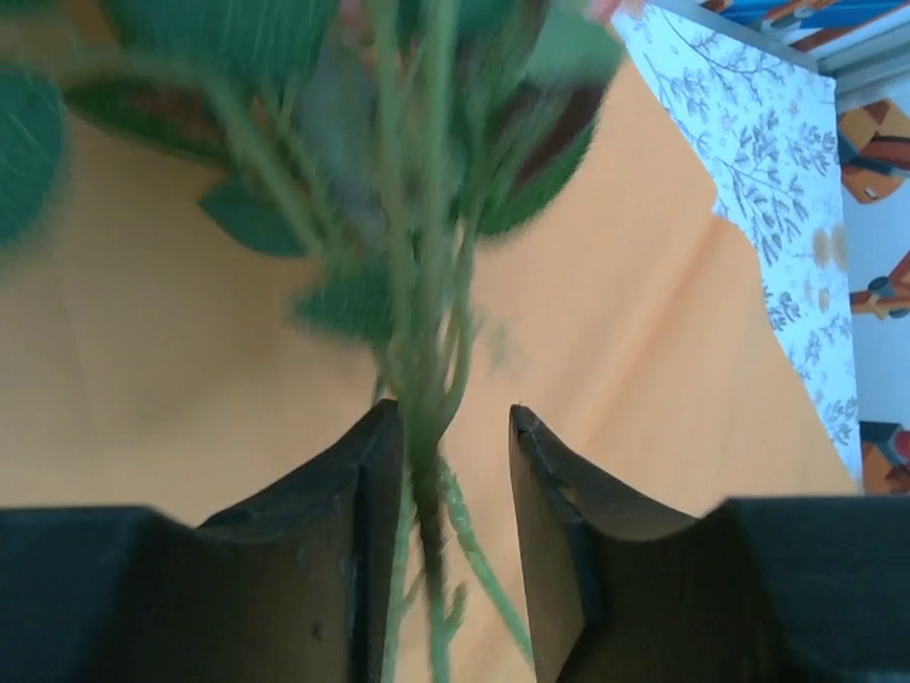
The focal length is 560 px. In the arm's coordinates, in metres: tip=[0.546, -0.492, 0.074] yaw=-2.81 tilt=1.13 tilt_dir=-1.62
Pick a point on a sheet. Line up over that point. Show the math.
Sheet: pixel (754, 113)
Going straight down, the gripper lands at: (367, 413)
Error right in the picture ~ 0.261 m
Error up in the picture ~ 0.190 m
Picture right, in the arm's axes = (cos(yaw), sin(yaw)) = (cos(-2.81), sin(-2.81)) = (-0.946, -0.326)
Picture up, in the arm's axes = (-sin(yaw), cos(yaw)) = (0.326, -0.946)
Move = error right * picture right + error up * picture up = 0.261 * (-0.946, -0.326) + 0.190 * (0.326, -0.946) = (-0.185, -0.265) m
Goal = tip + move = (0.546, -0.492) + (-0.185, -0.265) = (0.361, -0.757) m
Distance to move = sqrt((-0.185)**2 + (-0.265)**2) = 0.323 m
Lined up before moving (within 0.02 m)? 0.323 >= 0.02, so no
